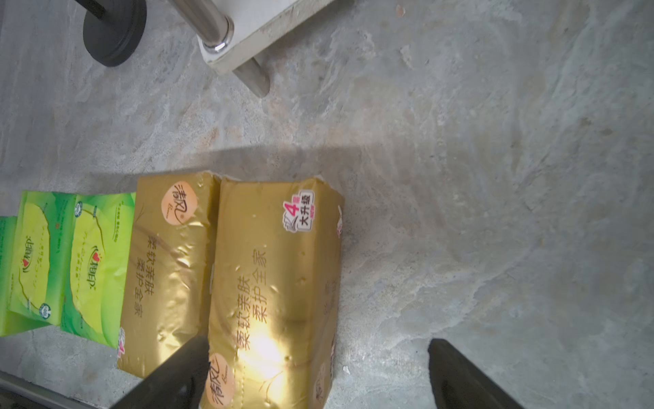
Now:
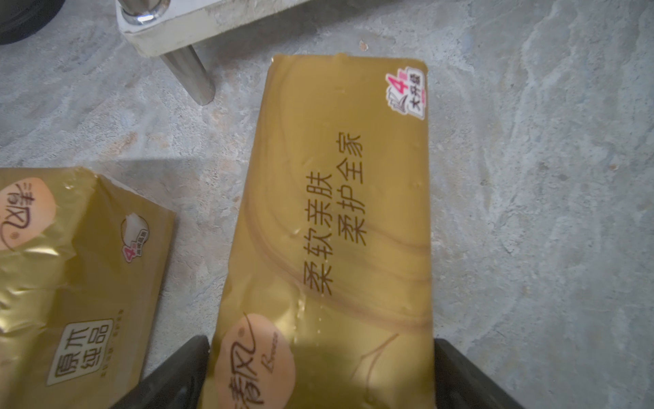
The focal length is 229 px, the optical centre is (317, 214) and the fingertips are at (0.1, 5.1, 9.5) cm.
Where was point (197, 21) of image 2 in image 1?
[255, 40]
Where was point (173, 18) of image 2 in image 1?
[239, 43]
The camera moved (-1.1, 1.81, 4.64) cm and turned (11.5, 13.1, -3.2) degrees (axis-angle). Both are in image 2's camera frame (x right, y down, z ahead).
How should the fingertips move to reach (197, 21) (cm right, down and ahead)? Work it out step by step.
Match in image 1: (255, 40)
Lens distortion: small
Corrected for the turn = (255, 40) rotated by (-11.5, -13.1, 3.2) degrees = (215, 89)
Parallax in y = 89 - 21 = 68 px
Pixels from centre = 89 - 214 = -125 px
Depth = (focal length × move down - pixels from centre × move ahead) / parallax = (229 × 1.81 - (-125) × 4.64) / 68 = (414.49 - (-580)) / 68 = 994.49 / 68 = 14.6 cm
Right of the camera ≈ -7.7 cm
Down from the camera ≈ -11.5 cm
From the fingertips = (right, down, depth) - fingertips = (-7.7, -11.5, 14.6) - (0.1, 5.1, 9.5) = (-7.8, -16.6, 5.1) cm
Would the fingertips close on that exact spot? no
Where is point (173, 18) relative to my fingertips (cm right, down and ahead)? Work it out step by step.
Match in image 1: (239, 43)
Lens distortion: small
Corrected for the turn = (239, 43) rotated by (-11.5, -13.1, 3.2) degrees = (198, 88)
Parallax in y = 88 - 18 = 70 px
Pixels from centre = 88 - 214 = -126 px
Depth = (focal length × move down - pixels from centre × move ahead) / parallax = (229 × 1.81 - (-126) × 4.64) / 70 = (414.49 - (-584.64)) / 70 = 999.13 / 70 = 14.3 cm
Right of the camera ≈ -9.0 cm
Down from the camera ≈ -11.5 cm
From the fingertips = (right, down, depth) - fingertips = (-9.0, -11.5, 14.3) - (0.1, 5.1, 9.5) = (-9.1, -16.6, 4.8) cm
Would the fingertips close on that exact spot? no
